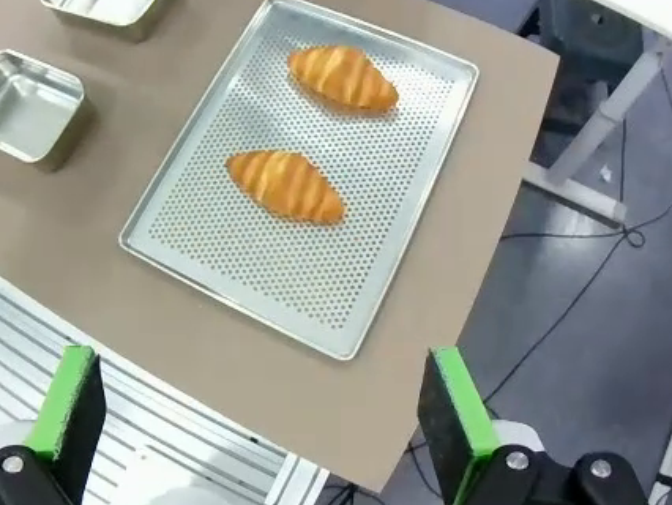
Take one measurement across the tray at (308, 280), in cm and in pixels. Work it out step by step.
Physical size: about 30.7 cm
Edges: (196, 108), (416, 218)
Size in the image = sqrt((416 - 196)^2 + (218 - 108)^2) = 246 px
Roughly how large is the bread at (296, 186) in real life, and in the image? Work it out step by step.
Physical size: about 12.1 cm
Edges: (232, 177), (336, 193)
Size in the image = sqrt((336 - 232)^2 + (193 - 177)^2) = 105 px
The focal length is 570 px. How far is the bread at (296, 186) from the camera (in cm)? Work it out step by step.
Depth = focal length * physical size / size in the image = 570 * 12.1 / 105 = 65.7 cm
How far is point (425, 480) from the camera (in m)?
1.348
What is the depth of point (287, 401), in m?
0.592
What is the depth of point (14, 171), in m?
0.728
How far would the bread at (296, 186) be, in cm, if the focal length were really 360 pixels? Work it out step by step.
Depth = focal length * physical size / size in the image = 360 * 12.1 / 105 = 41.5 cm
